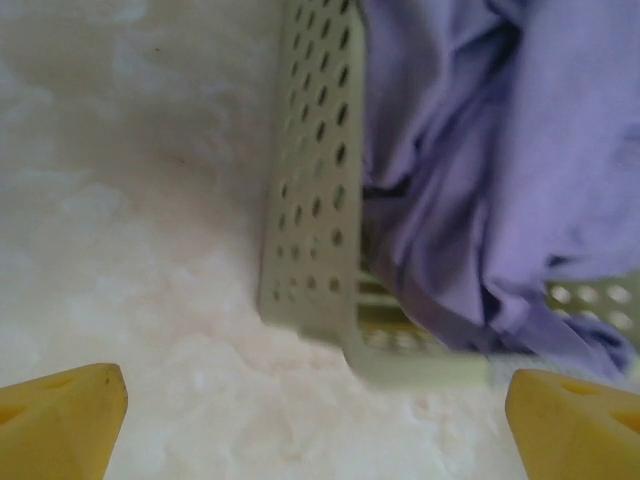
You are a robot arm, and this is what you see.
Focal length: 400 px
- depth order the spot at x=503, y=462 vs the spot at x=160, y=333 - farther: The spot at x=503, y=462
- depth order the spot at x=235, y=120 vs the spot at x=588, y=94 - farther: The spot at x=235, y=120
- depth order the spot at x=66, y=155 vs the spot at x=417, y=422 - farther: The spot at x=417, y=422
- estimated 3D distance, the spot at x=66, y=155 to the spot at x=503, y=462: 308mm
- the spot at x=588, y=94 → the spot at x=217, y=299 length: 178mm
- distance from camera to the spot at x=217, y=299: 177mm
